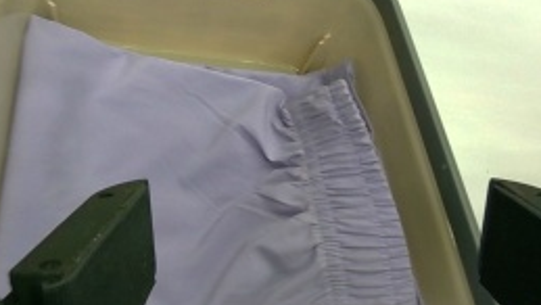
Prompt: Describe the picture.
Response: A light purple garment with a gathered elastic band lies in a beige bin, with dark gripper fingers at the left and right edges.

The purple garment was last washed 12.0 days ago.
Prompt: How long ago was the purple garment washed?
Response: The purple garment was last washed 12.0 days ago.

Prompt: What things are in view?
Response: A light purple garment, a beige bin with a dark outer edge, a pale surface and two dark gripper fingers.

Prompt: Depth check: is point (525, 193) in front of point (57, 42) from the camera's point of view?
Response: yes

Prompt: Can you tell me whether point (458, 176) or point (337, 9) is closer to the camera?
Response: point (458, 176)

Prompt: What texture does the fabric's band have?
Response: Gathered, ruffled ridges

